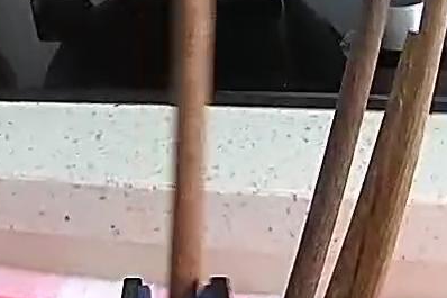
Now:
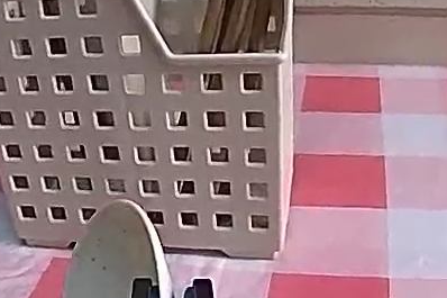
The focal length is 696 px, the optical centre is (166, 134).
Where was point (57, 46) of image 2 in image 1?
out of view
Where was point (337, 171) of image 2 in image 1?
out of view
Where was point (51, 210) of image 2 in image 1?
out of view
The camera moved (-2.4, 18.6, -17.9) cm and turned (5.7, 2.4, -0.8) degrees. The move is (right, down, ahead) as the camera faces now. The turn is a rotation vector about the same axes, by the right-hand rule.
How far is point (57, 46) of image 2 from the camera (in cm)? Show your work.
In image 1: out of view, so can't triangulate
Estimated depth ≈ 30.7 cm
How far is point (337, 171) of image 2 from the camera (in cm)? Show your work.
In image 1: out of view, so can't triangulate
Estimated depth ≈ 40.2 cm
